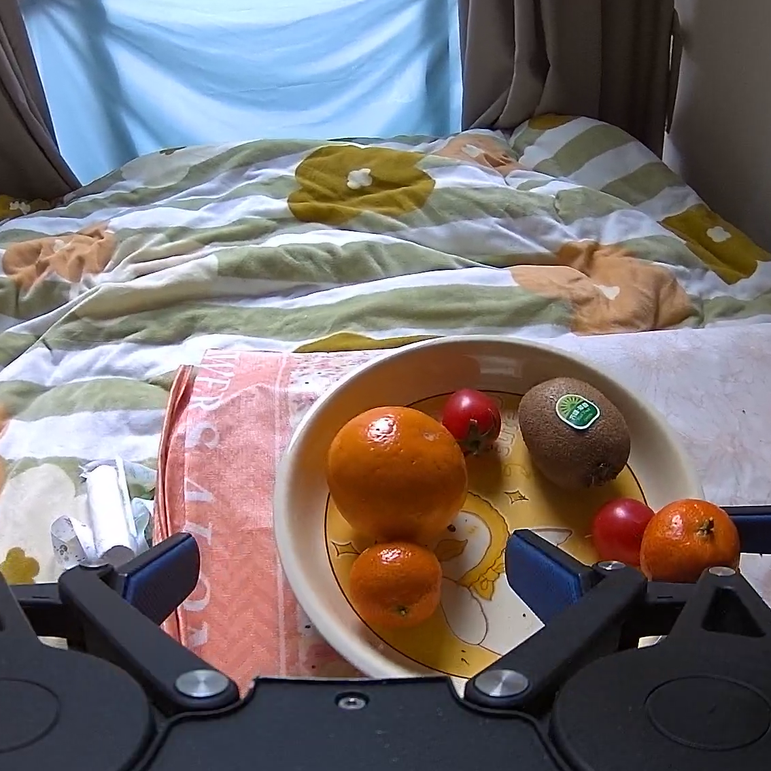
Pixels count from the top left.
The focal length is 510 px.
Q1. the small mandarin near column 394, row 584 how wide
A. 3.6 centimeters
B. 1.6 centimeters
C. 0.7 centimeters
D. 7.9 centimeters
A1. A

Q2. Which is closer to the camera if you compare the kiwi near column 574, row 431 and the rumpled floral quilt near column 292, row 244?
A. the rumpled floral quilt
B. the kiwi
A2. B

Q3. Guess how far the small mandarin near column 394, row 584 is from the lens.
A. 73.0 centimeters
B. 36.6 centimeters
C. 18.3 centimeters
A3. C

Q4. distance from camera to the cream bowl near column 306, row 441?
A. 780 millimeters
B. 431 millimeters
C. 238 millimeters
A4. C

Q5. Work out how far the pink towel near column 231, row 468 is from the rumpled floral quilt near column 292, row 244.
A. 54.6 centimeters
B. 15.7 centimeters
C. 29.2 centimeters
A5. A

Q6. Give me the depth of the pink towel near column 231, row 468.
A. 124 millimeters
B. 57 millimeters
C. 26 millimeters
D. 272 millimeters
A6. D

